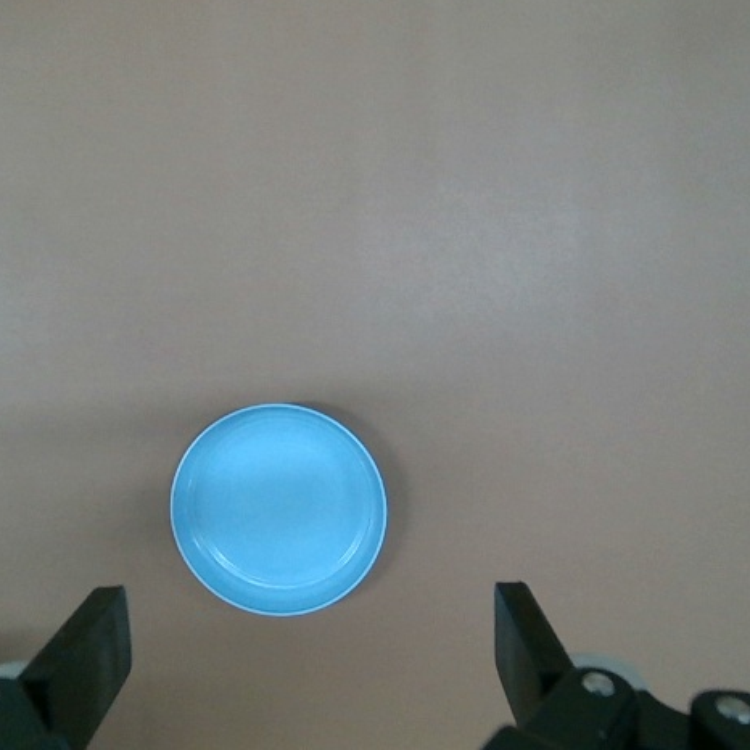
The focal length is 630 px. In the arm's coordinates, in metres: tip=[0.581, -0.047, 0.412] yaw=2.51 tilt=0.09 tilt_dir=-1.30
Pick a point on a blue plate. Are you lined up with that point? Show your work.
Blue plate: at (279, 509)
Going straight down, the gripper lands at: (371, 404)
Gap right in the picture: about -0.087 m
Gap up in the picture: about -0.097 m
Picture right, in the arm's axes = (cos(yaw), sin(yaw)) = (cos(2.51), sin(2.51)) = (-0.807, 0.590)
Picture up, in the arm's axes = (-sin(yaw), cos(yaw)) = (-0.590, -0.807)
Move = gap right * picture right + gap up * picture up = -0.087 * (-0.807, 0.590) + (-0.097) * (-0.590, -0.807) = (0.127, 0.027) m
New position = tip + move = (0.581, -0.047) + (0.127, 0.027) = (0.708, -0.020) m
Length of the move = sqrt(0.127^2 + 0.027^2) = 0.130 m
Lined up (within 0.02 m)? 0.130 >= 0.02, so no
